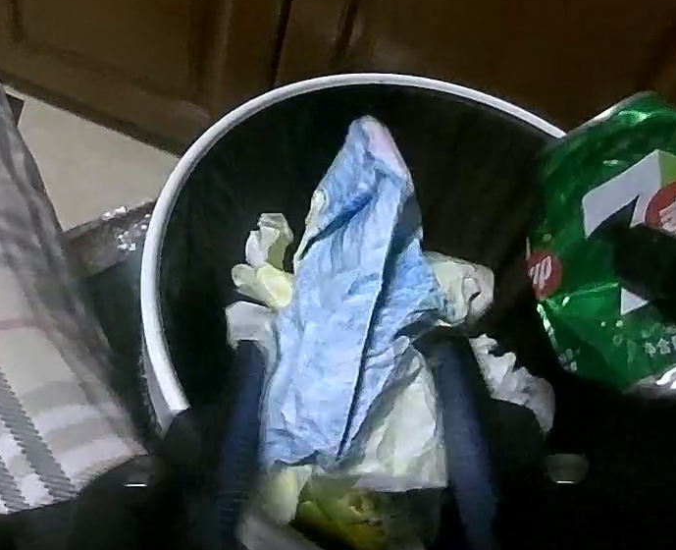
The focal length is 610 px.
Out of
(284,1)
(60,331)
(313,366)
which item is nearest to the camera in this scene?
(313,366)

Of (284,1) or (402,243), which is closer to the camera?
(402,243)

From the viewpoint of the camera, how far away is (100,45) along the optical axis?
0.626 m

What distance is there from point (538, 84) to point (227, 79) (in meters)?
0.308

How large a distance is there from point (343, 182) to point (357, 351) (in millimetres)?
39

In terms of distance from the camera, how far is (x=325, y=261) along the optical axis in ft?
0.417

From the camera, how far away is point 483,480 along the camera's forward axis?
0.274 ft

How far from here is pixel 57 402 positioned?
0.512 ft

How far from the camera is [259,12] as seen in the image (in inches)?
20.42

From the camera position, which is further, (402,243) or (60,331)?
(60,331)

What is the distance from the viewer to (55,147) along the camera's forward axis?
764 mm

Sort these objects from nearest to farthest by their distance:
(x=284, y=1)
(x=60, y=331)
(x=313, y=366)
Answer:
(x=313, y=366)
(x=60, y=331)
(x=284, y=1)

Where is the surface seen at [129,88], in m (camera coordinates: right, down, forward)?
(-0.244, -0.209, 0.660)

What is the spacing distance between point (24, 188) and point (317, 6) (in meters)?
0.354

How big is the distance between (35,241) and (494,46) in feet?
1.281

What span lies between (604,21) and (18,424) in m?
0.450

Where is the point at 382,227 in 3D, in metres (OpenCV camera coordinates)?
(0.009, -0.010, 0.125)

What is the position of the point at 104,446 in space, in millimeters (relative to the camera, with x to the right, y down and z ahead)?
(-64, 49, 157)

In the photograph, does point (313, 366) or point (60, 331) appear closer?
point (313, 366)

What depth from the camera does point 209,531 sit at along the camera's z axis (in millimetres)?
77

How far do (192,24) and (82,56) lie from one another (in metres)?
0.183

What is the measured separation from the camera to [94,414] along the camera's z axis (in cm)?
16.3

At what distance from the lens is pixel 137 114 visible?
0.685 metres
